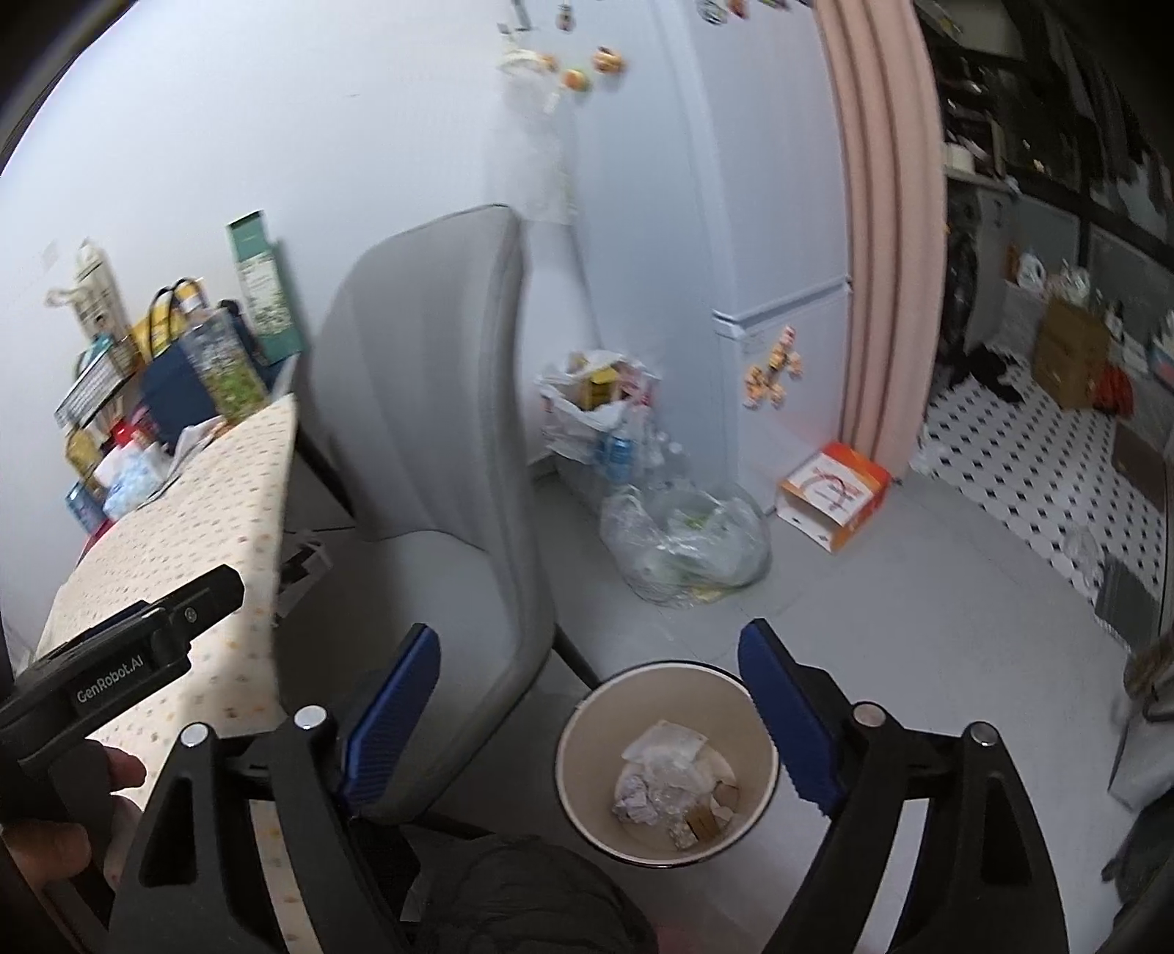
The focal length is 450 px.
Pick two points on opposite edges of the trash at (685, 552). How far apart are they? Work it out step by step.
True span ≈ 28.2 cm
Opposite edges: (682, 483), (688, 606)
Span in the image = sqrt((688 - 682)^2 + (606 - 483)^2) = 123 px
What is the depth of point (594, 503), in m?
1.202
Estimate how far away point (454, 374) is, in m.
0.479
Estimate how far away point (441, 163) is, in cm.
79.8
